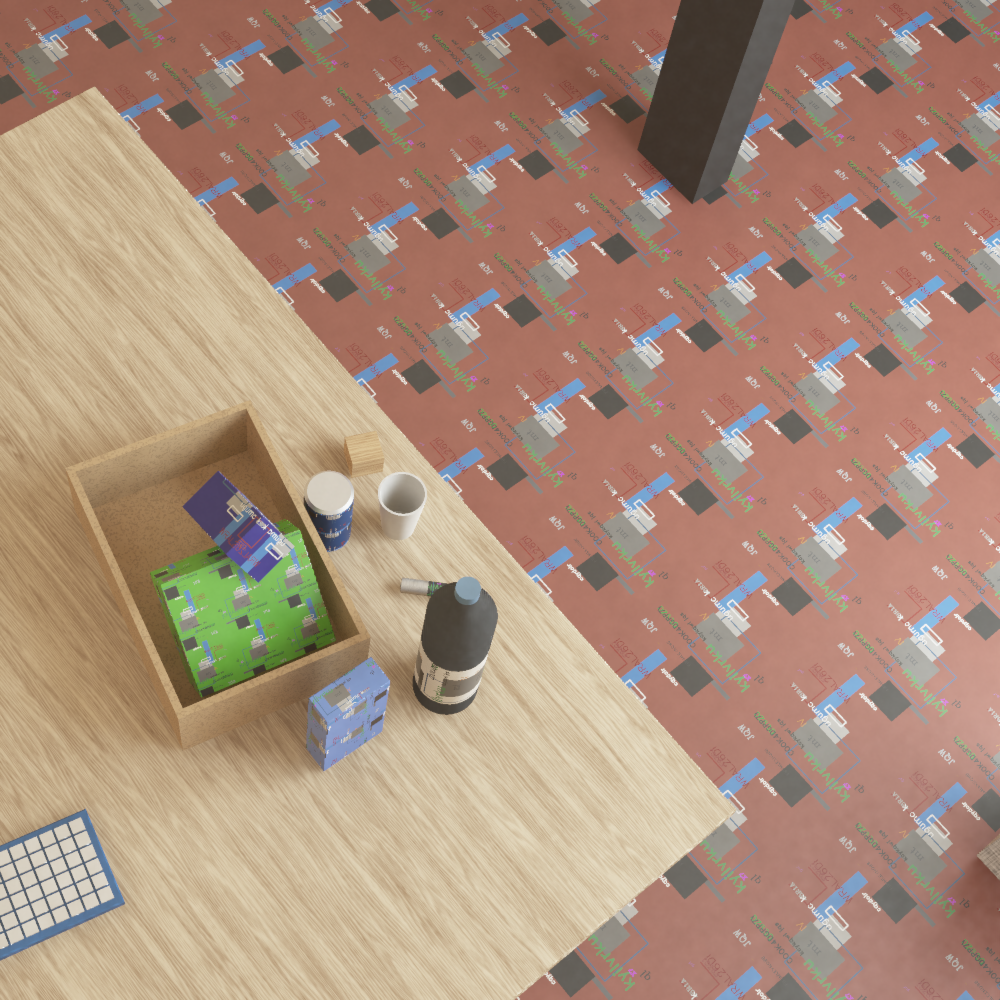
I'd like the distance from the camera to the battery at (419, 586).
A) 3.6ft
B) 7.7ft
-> B)
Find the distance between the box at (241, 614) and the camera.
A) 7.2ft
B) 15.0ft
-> A)
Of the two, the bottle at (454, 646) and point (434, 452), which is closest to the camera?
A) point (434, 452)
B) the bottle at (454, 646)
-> B)
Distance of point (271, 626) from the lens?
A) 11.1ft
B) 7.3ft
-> B)
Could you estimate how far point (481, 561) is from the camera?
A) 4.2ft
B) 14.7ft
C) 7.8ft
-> C)
